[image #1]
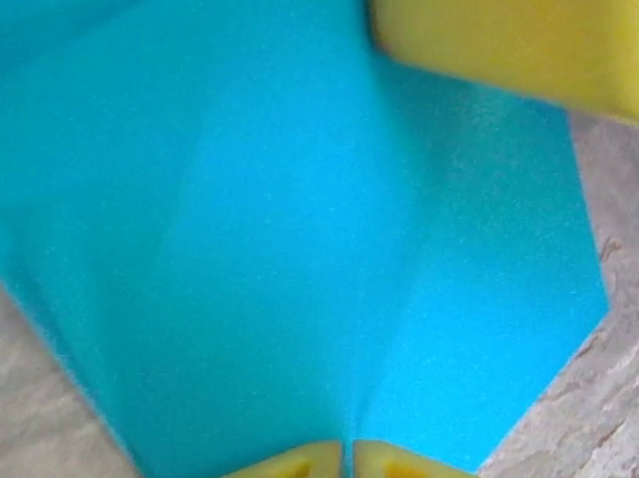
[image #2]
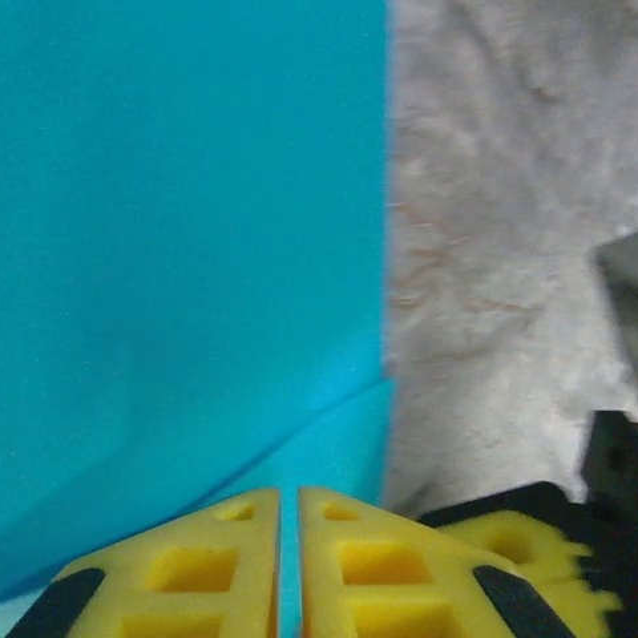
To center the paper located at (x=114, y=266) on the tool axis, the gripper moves 2.5 centimetres to the left and 4.6 centimetres up.
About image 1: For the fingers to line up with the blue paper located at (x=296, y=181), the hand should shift 0.7 centimetres to the left.
